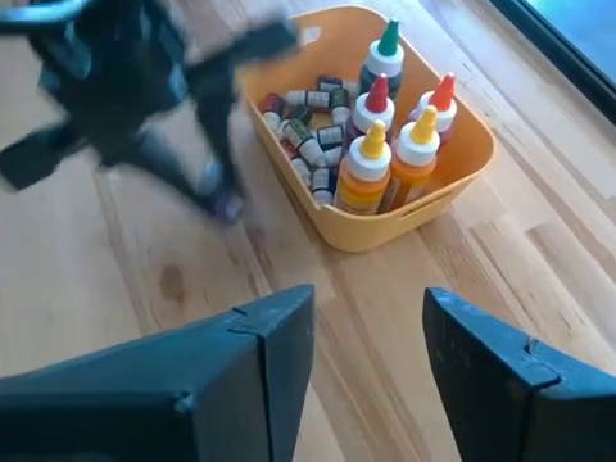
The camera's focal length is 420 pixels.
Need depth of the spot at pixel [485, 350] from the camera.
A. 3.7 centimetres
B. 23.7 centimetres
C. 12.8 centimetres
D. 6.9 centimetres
D.
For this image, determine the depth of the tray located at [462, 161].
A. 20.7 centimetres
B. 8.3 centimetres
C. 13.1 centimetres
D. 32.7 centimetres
D.
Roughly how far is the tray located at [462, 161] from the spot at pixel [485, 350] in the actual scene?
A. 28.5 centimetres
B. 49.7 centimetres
A.
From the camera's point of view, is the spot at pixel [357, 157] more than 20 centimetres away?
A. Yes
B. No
A.
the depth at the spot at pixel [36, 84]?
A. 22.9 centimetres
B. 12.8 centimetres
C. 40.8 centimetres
C.
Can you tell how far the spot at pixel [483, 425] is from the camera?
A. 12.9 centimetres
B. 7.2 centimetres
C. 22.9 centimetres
B.
